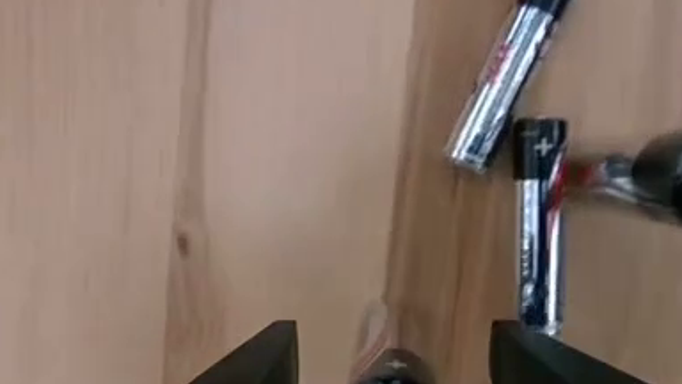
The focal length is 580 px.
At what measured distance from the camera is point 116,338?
0.126 metres

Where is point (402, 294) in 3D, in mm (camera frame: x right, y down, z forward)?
(13, 22, 121)

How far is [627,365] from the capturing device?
11.8cm

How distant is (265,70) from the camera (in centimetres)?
12.3

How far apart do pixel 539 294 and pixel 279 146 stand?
61 millimetres

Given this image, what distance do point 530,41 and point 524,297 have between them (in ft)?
0.161

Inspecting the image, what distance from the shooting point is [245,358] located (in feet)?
0.277

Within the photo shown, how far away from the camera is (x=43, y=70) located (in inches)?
5.00

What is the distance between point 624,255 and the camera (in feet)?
0.386

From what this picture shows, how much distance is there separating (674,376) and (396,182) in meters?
0.071

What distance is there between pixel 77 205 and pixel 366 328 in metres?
0.069

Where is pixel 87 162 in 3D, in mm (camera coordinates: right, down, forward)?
(-55, -6, 127)

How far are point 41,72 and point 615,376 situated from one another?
0.411ft

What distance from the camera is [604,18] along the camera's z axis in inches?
4.64

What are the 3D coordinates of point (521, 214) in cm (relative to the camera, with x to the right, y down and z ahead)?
(3.5, 0.4, 11.2)

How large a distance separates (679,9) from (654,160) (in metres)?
0.055

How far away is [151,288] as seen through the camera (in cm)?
12.6

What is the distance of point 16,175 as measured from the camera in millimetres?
128
